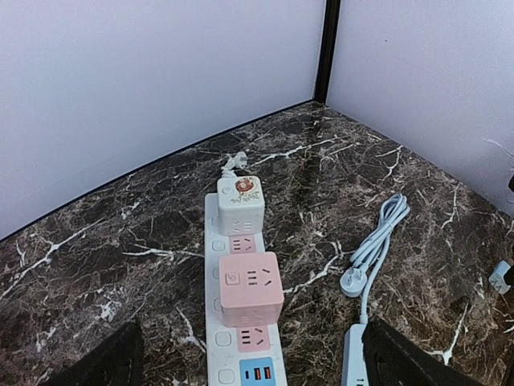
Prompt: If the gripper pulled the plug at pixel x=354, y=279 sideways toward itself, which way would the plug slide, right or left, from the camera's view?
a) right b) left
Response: b

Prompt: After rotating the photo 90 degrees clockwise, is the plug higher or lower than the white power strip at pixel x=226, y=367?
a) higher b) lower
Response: b

